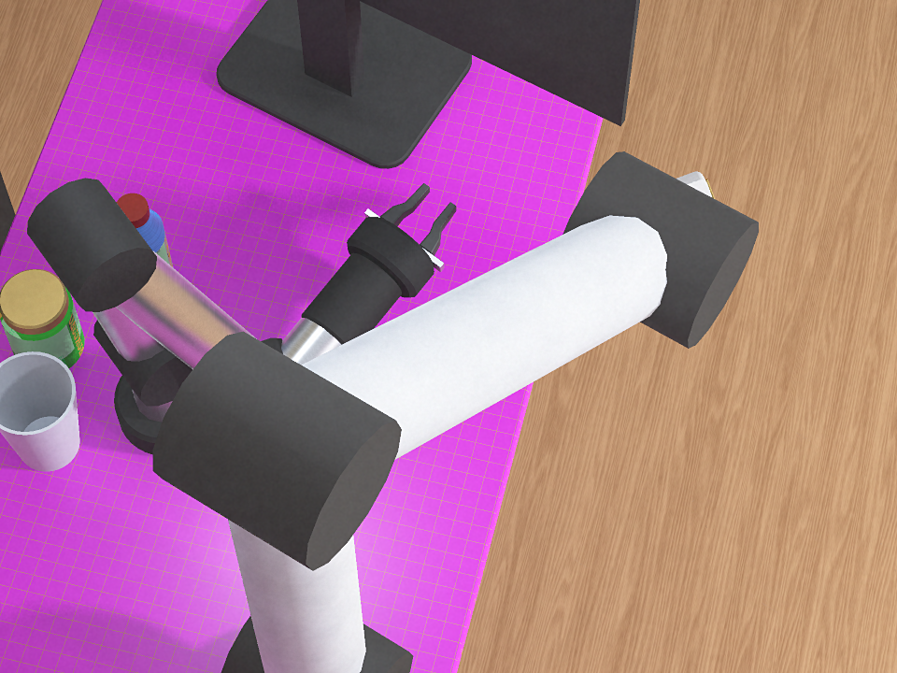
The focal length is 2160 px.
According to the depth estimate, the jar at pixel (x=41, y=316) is 1.94m from the camera.
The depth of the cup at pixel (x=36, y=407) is 1.98m.
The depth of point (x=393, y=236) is 1.95m.
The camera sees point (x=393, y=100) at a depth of 2.15m.
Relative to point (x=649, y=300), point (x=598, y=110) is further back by 0.38m.
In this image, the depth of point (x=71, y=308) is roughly 1.96m.
